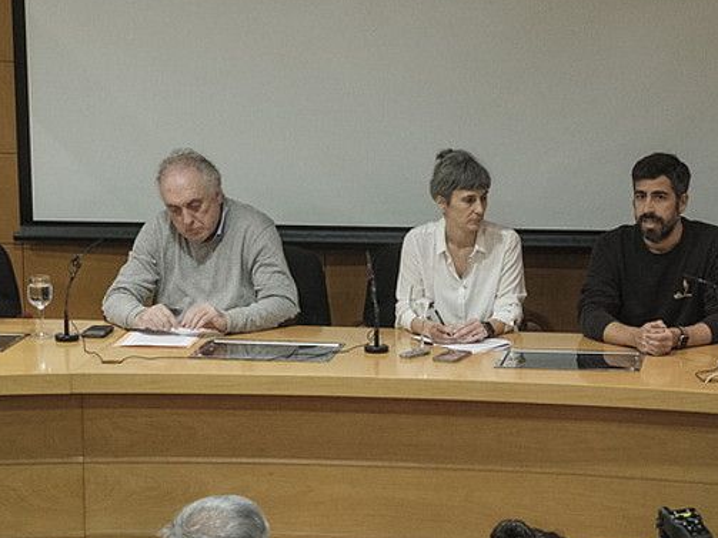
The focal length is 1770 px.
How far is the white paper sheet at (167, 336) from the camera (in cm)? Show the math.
Edge pixels: (121, 337), (205, 339)
Physical span ≈ 24.3 cm
Span in pixels = √((205 − 121)² + (339 − 337)²) = 84 px
Distance from the camera = focal length × physical span / span in pixels = 1770 × 24.3 / 84 = 512.0 cm
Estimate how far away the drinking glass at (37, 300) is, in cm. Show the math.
Edge pixels: (40, 274), (40, 320)
Physical span ≈ 13.1 cm
Span in pixels = 320 − 274 = 46 px
Distance from the camera = focal length × physical span / span in pixels = 1770 × 13.1 / 46 = 504.1 cm
